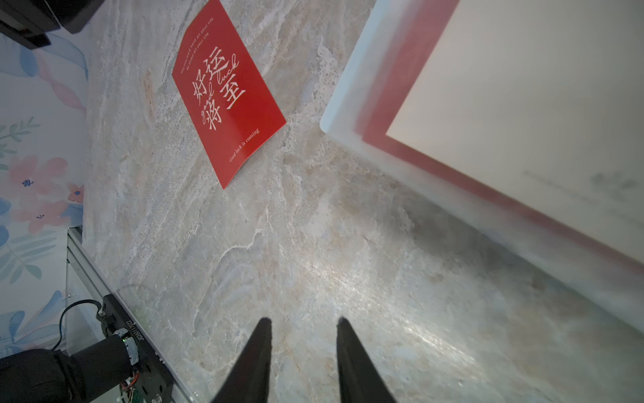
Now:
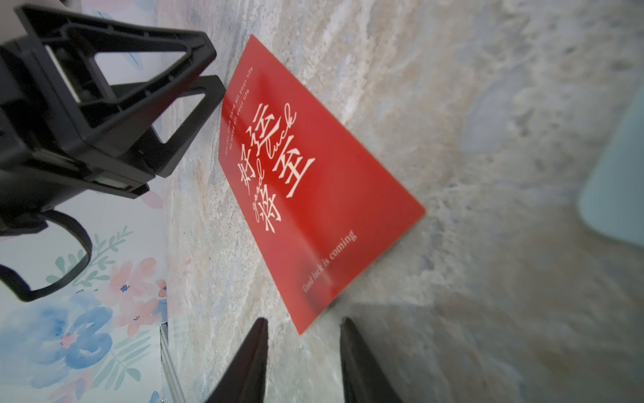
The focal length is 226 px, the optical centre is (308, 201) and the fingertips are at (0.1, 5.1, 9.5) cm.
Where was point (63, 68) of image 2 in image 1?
out of view
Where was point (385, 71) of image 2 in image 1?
[282, 57]
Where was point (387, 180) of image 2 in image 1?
[275, 107]
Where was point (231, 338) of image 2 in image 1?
[168, 209]
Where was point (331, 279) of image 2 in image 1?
[244, 154]
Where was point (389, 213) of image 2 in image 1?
[274, 122]
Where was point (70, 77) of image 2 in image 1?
out of view
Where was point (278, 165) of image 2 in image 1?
[224, 89]
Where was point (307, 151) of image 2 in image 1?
[241, 85]
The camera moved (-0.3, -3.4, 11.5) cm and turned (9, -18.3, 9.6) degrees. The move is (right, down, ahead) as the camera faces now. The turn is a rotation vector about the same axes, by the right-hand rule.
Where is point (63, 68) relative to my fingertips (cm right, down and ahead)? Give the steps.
In image 1: out of view, so can't triangulate
Depth by eye ≈ 10.5 cm
Right of the camera ≈ -11.4 cm
Down from the camera ≈ -5.8 cm
Offset = (right, down, depth) − fingertips = (-11.4, -5.8, 10.5) − (0.1, 5.1, 9.5) = (-11.5, -10.9, 1.0) cm
If I closed now, would that point be between the fingertips? no
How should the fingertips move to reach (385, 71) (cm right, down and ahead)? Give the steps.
In image 1: (282, 57)
Lens distortion: small
Corrected for the turn = (282, 57) rotated by (-9, 18.3, -9.6) degrees = (335, 103)
Disparity in x = 335 − 385 = -50 px
Pixels from centre = 335 − 308 = 27 px
Depth = (focal length × move right − pixels from centre × move ahead) ÷ disparity = (226 × (-0.3) − 27 × 11.5) ÷ (-50) = (-67.8 − 310.5) ÷ (-50) = -378.3 ÷ (-50) = 7.6 cm
Right of the camera ≈ 2.6 cm
Down from the camera ≈ -4.1 cm
Offset = (right, down, depth) − fingertips = (2.6, -4.1, 7.6) − (0.1, 5.1, 9.5) = (2.5, -9.2, -1.9) cm
If I closed now, would that point be between the fingertips? no
